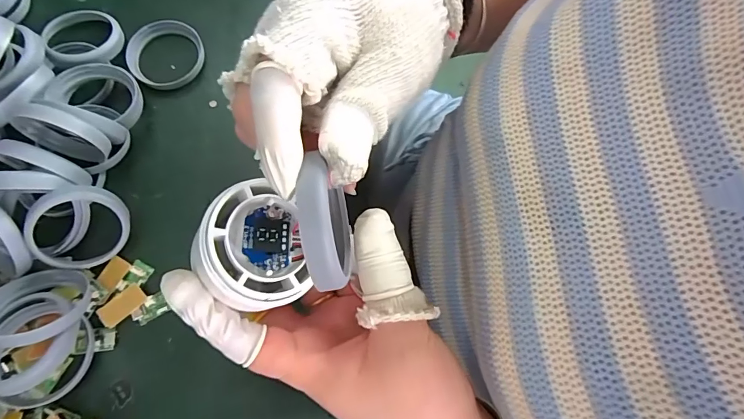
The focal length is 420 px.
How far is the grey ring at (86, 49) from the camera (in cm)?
33.2
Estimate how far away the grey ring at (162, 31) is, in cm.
34.0
